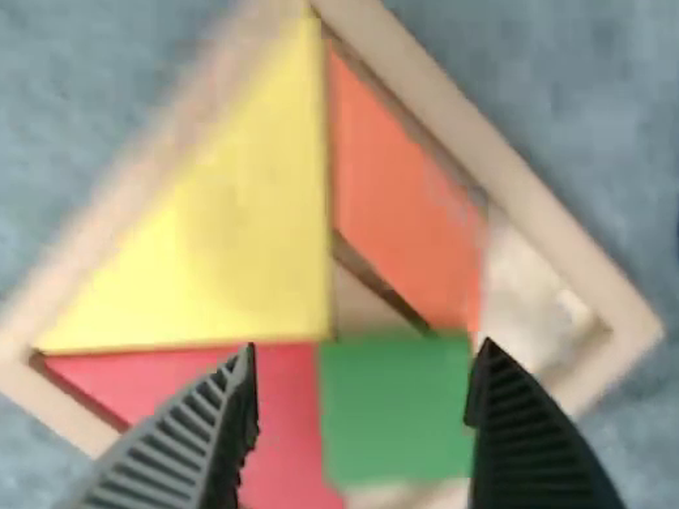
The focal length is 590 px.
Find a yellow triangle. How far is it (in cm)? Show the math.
Position in the image: (226, 260)
Edge pixels: (173, 179), (329, 303)
Size in the image = √((329 − 173)² + (303 − 179)²) = 199 px
Real size ≈ 4.5 cm
Distance = focal length × real size / size in the image = 590 × 4.5 / 199 = 13.3 cm
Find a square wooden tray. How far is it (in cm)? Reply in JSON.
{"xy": [546, 266], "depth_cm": 14.7}
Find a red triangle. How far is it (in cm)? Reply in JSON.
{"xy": [285, 488], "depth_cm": 15.5}
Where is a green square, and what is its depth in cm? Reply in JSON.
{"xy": [392, 388], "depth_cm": 14.2}
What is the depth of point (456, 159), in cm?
13.3
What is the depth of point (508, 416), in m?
0.100
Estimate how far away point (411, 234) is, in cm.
13.8
